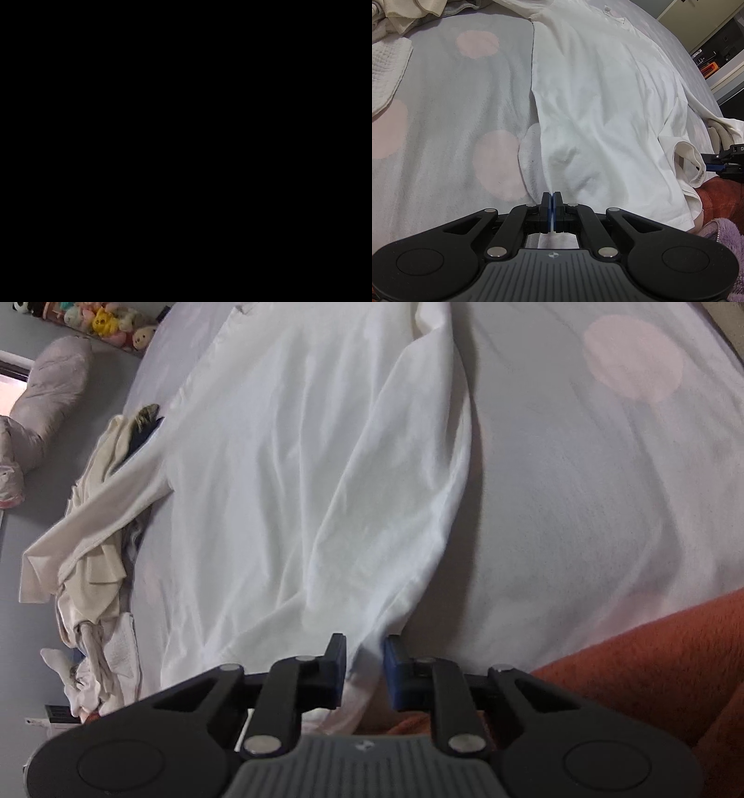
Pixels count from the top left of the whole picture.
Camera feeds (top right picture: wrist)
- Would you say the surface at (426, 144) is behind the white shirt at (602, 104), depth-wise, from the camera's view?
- no
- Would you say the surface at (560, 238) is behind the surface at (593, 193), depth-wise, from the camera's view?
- no
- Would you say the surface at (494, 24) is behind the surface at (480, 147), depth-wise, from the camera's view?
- yes
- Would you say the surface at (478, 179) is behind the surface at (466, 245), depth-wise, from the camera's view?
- yes
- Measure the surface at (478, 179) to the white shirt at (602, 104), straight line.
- 19.9 cm
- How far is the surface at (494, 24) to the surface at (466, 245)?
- 32.8 cm
